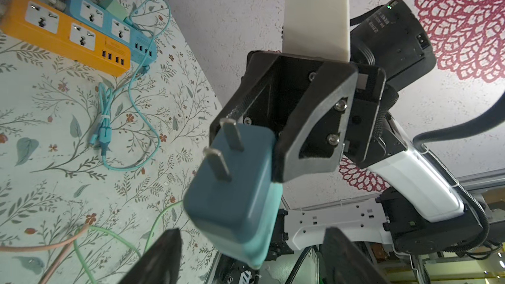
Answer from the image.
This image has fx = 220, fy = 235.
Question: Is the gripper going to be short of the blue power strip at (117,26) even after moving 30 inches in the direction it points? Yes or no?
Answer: No

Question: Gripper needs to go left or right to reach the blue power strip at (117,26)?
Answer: Left

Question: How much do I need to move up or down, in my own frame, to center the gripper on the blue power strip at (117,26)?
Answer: Up by 1.4 inches

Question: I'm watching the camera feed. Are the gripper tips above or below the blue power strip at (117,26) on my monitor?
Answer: Below

